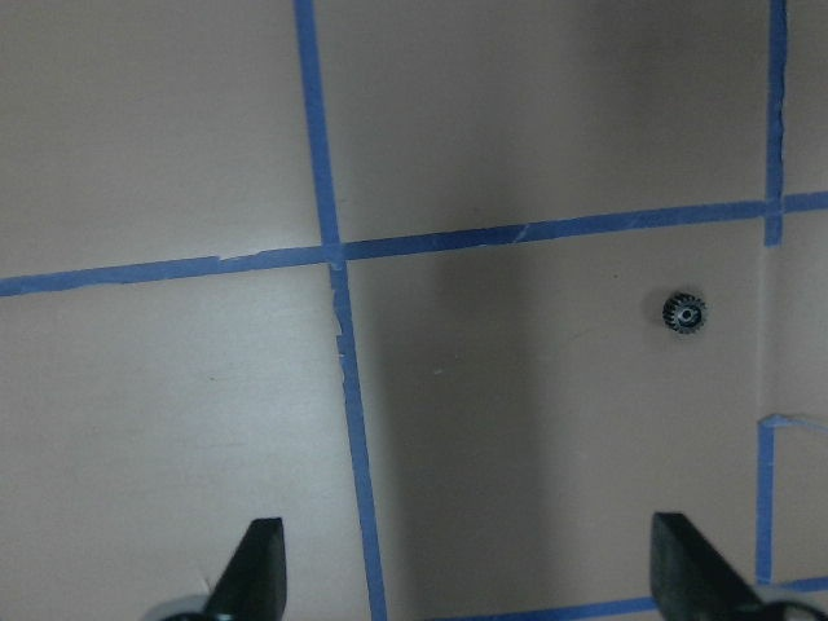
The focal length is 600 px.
To aim at the small black bearing gear, must I shift up or down in what my camera sees?
up
Is the small black bearing gear leftward or rightward of the gripper?
right
